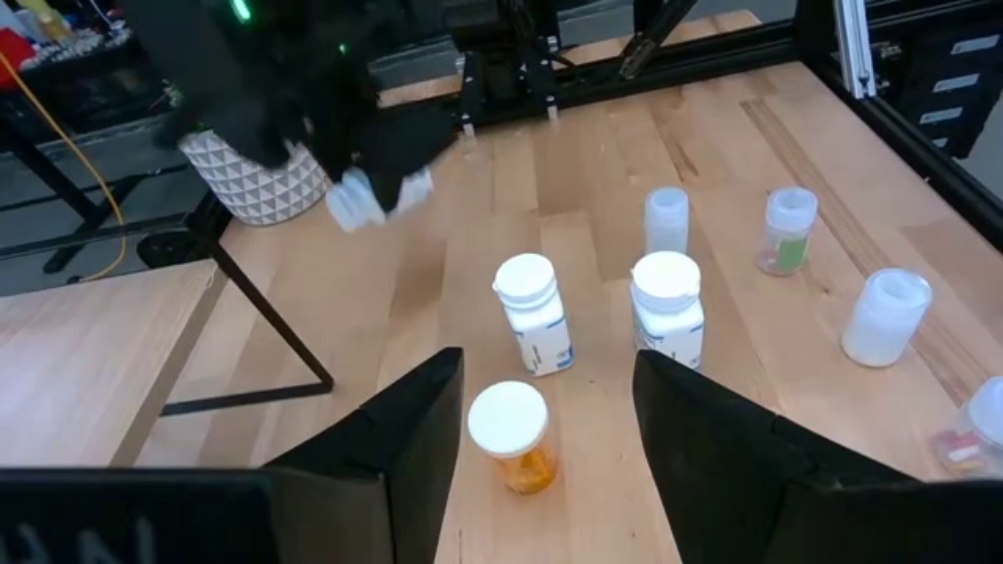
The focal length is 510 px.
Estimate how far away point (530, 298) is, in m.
0.324
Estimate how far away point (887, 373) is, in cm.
32.1
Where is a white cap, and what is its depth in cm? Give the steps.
Pixel: (506, 417)
Edge pixels: (471, 437), (544, 401)
Size in the image = sqrt((544 - 471)^2 + (437 - 401)^2) = 81 px
Physical size ≈ 4.6 cm
Depth = focal length * physical size / size in the image = 510 * 4.6 / 81 = 29.0 cm
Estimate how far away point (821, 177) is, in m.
0.458
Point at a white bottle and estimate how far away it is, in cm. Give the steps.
Pixel: (524, 284)
Edge pixels: (509, 322), (561, 305)
Size in the image = sqrt((561 - 509)^2 + (322 - 305)^2) = 55 px
Physical size ≈ 3.6 cm
Depth = focal length * physical size / size in the image = 510 * 3.6 / 55 = 33.4 cm
